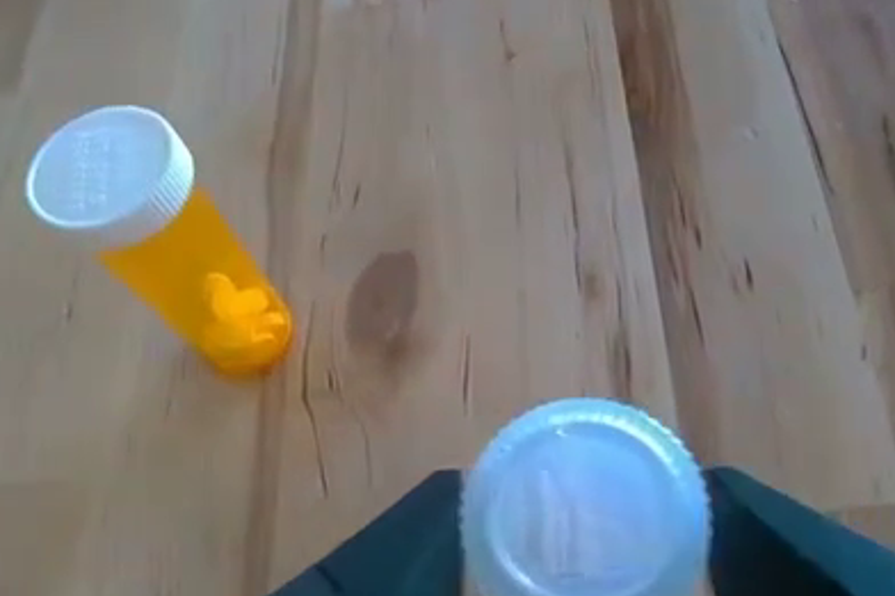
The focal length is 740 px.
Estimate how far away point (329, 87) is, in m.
0.209
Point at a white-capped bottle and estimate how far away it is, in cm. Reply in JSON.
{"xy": [585, 528], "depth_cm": 9.4}
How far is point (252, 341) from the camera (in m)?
0.163
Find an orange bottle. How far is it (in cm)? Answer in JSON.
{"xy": [156, 231], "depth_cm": 12.5}
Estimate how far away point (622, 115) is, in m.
0.195
